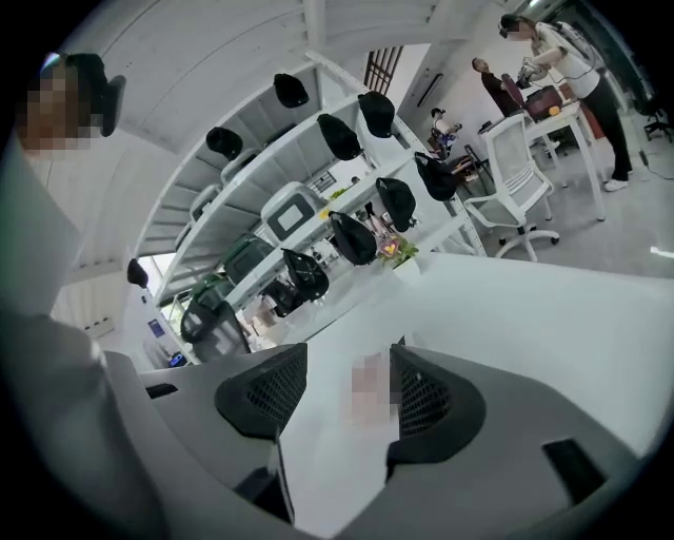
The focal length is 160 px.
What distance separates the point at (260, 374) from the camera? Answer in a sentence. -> It's about 5.6 centimetres away.
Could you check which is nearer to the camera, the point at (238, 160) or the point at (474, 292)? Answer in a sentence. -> That's the point at (474, 292).
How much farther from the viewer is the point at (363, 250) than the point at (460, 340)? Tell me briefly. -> 44.1 centimetres.
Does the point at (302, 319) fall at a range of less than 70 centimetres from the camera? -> no
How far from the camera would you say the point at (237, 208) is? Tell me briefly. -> Depth: 83.4 centimetres.
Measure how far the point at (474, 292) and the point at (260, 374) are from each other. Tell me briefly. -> Around 34.7 centimetres, point to point.
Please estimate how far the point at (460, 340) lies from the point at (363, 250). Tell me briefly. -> Straight line: 48.8 centimetres.
